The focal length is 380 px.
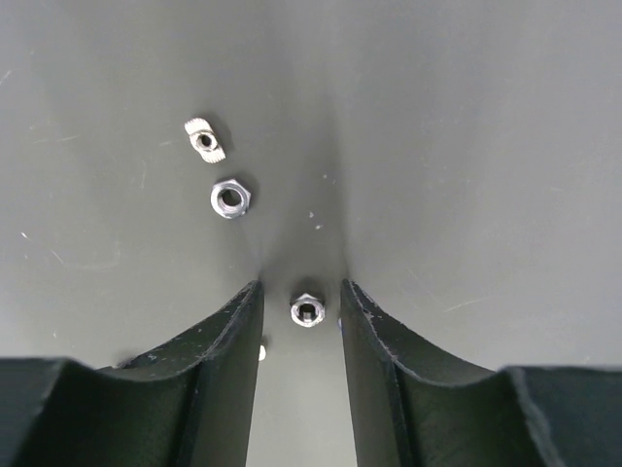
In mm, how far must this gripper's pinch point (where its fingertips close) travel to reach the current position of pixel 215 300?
35

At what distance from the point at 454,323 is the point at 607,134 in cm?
8.7

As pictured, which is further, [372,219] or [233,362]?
[372,219]

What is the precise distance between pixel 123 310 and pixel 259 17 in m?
0.12

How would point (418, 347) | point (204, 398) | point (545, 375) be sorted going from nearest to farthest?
point (545, 375) < point (204, 398) < point (418, 347)

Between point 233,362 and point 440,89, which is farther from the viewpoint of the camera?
point 440,89

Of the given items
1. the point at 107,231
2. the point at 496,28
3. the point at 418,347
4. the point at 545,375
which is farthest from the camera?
the point at 107,231

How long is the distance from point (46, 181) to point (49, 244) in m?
0.03

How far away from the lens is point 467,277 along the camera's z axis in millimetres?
149

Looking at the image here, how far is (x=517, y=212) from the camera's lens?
139 mm

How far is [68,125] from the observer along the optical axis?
12.8 cm

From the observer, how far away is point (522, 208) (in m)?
0.14

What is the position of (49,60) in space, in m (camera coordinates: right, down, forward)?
(-0.084, -0.056, 0.121)

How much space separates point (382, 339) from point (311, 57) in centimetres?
8.8

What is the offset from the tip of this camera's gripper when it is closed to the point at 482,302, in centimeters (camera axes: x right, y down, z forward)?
(7.3, 0.6, 0.4)

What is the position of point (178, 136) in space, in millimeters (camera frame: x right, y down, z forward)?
(-45, -34, 129)

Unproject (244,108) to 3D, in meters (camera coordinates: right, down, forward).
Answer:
(-0.022, -0.042, 0.126)

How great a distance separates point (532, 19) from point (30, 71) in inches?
6.28

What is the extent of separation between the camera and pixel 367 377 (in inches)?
3.32

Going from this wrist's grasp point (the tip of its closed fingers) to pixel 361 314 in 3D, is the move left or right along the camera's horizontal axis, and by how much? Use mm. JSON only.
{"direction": "right", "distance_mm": 17}

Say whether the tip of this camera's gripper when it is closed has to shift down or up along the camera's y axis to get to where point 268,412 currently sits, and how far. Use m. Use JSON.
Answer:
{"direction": "down", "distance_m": 0.061}

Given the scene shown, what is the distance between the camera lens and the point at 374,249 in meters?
0.14

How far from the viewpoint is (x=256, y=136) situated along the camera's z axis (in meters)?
0.13

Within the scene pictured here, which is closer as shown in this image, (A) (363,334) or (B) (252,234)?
(A) (363,334)

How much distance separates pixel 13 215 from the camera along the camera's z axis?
14.0 cm

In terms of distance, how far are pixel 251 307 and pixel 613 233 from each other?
0.14m

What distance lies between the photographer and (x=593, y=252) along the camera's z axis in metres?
0.14
